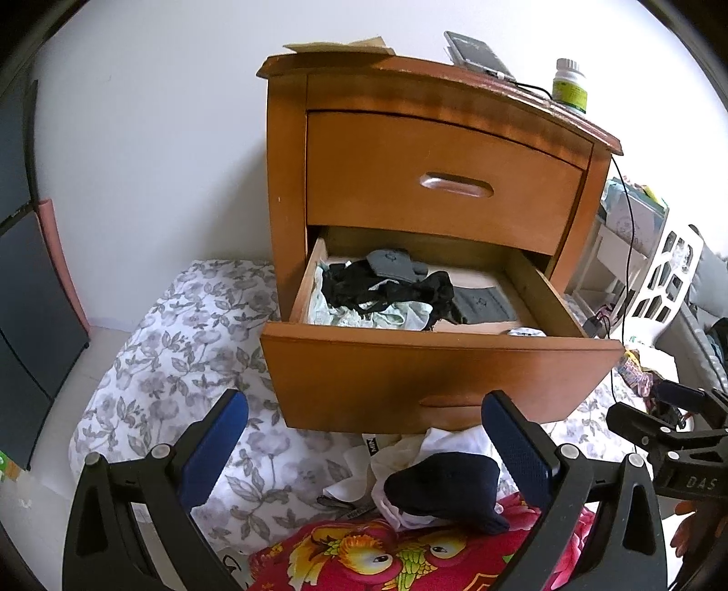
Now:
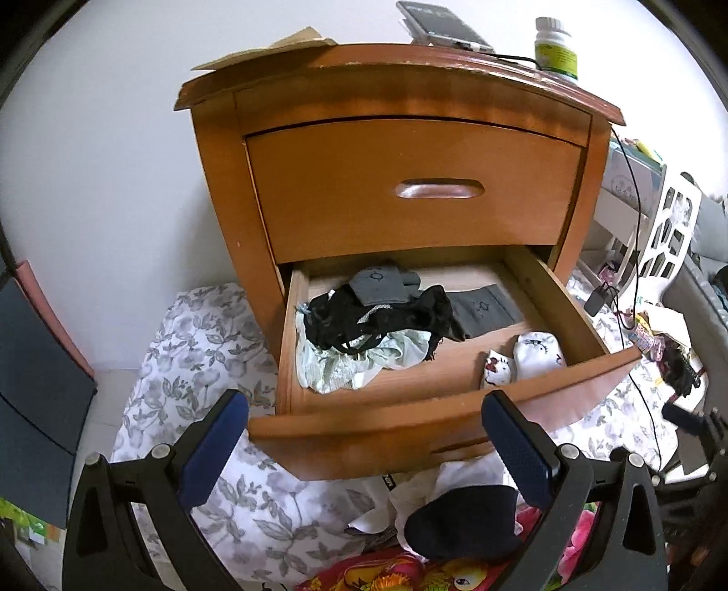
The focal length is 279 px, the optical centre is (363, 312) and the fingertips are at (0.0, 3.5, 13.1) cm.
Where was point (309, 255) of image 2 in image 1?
[337, 222]
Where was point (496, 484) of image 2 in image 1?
[480, 454]
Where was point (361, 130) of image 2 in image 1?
[401, 125]
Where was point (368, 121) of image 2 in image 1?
[407, 118]
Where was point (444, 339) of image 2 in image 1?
[443, 320]
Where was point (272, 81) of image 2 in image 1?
[340, 72]
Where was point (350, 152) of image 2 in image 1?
[389, 141]
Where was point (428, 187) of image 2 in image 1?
[446, 182]
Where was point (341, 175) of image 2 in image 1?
[378, 157]
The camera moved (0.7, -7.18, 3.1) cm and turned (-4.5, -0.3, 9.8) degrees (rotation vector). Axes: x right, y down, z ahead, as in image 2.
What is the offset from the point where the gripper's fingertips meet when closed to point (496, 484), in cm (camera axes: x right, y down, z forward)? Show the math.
Match in image 1: (480, 454)
Lens distortion: too large to triangulate
Depth ≈ 22.4 cm
Right of the camera ≈ 13.8 cm
Down from the camera ≈ 17.8 cm
From the fingertips = (right, down, depth) - fingertips = (13.8, 17.8, 22.4) - (0.0, 3.5, 13.1) = (13.8, 14.3, 9.3) cm
Would the fingertips close on that exact spot? no
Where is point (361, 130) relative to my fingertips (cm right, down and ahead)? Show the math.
Match in image 1: (401, 125)
Lens distortion: too large to triangulate
Depth ≈ 21.4 cm
Right of the camera ≈ -0.1 cm
Down from the camera ≈ -16.5 cm
From the fingertips = (right, down, depth) - fingertips = (-0.1, -16.5, 21.4) - (0.0, 3.5, 13.1) = (-0.1, -20.0, 8.3) cm
Would the fingertips close on that exact spot? no
